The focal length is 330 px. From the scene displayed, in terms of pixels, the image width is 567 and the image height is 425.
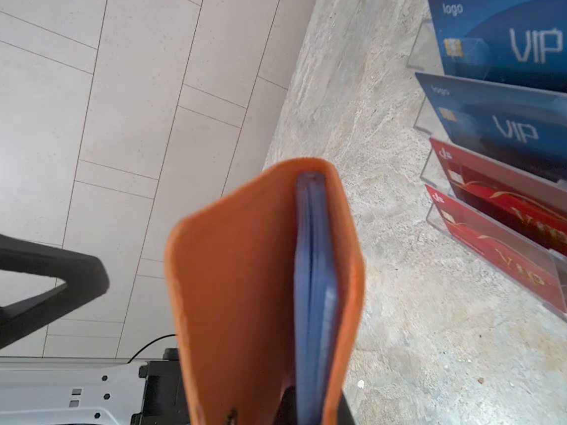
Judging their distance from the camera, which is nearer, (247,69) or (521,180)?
(521,180)

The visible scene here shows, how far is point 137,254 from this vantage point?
0.700 m

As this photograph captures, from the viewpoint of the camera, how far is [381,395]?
0.896 ft

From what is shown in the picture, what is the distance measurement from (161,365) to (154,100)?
1.372 ft

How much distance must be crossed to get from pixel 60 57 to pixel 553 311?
0.688 meters

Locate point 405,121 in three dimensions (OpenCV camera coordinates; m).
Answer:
(0.117, -0.080, 0.311)

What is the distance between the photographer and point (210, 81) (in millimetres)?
629

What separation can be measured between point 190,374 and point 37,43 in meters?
0.656

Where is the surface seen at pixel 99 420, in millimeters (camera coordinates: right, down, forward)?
(-195, 208, 369)

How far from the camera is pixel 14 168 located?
0.590m

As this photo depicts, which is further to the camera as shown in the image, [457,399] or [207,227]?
[457,399]

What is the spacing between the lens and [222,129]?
2.172 feet

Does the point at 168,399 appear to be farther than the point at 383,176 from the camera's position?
Yes

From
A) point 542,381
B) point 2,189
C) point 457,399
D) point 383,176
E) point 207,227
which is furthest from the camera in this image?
point 2,189

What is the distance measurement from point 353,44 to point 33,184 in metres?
0.570

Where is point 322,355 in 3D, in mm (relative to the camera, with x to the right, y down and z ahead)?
(8, 26, 64)

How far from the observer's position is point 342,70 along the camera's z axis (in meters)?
0.441

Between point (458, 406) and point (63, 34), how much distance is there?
0.683 meters

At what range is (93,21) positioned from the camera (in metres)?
0.553

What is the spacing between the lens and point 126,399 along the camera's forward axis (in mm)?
384

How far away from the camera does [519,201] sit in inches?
5.95

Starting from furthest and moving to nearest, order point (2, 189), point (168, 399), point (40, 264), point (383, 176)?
1. point (2, 189)
2. point (168, 399)
3. point (383, 176)
4. point (40, 264)

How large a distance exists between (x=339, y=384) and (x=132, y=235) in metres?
0.693
